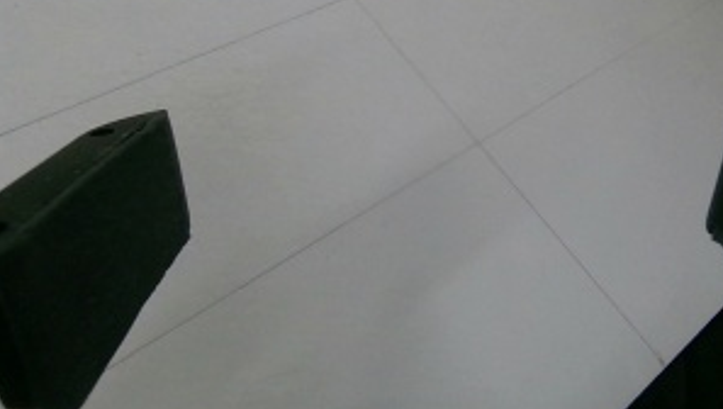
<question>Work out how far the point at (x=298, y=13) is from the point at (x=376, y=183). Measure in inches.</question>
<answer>3.5 in.</answer>
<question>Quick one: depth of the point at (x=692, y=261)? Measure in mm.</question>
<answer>198 mm.</answer>
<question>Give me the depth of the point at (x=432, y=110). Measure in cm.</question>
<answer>21.6 cm.</answer>
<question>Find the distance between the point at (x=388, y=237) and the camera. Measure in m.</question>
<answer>0.191 m.</answer>
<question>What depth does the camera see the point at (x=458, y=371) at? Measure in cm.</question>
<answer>17.4 cm.</answer>
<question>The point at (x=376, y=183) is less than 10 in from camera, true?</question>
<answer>Yes.</answer>
